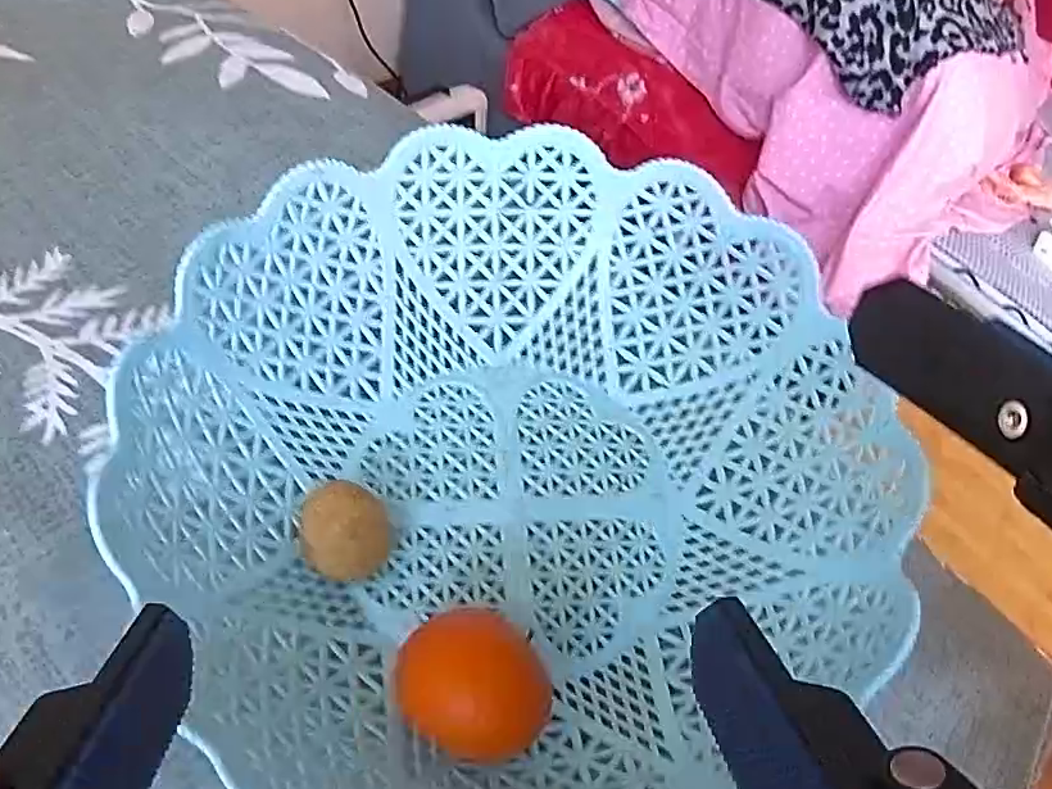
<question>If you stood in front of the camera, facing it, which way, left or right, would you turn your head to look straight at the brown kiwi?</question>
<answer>Right.</answer>
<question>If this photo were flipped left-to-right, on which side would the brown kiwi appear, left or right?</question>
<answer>Right.</answer>
